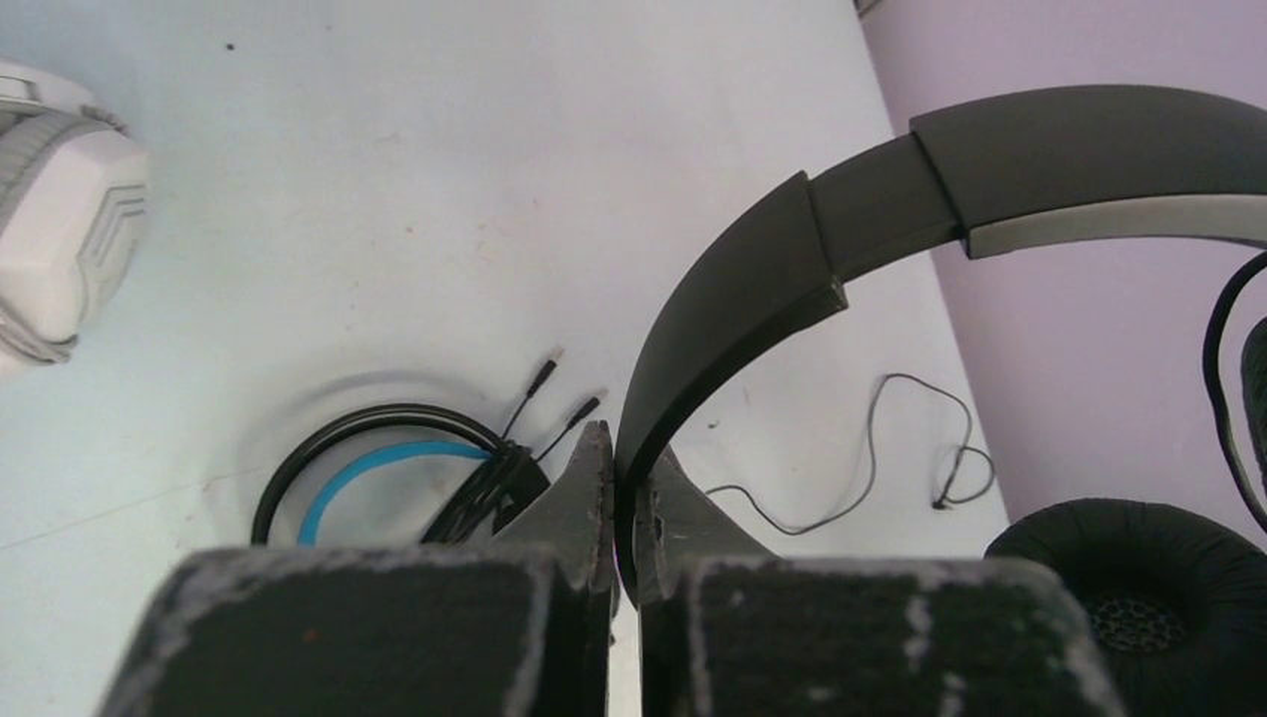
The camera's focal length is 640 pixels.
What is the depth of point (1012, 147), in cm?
7.2
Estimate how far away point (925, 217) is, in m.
0.071
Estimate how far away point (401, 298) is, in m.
0.462
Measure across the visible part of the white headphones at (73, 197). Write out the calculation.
Physical size ~ 13.8 cm
Edge pixels: (73, 84), (73, 344)
Size in the image = 344 - 84 = 260 px
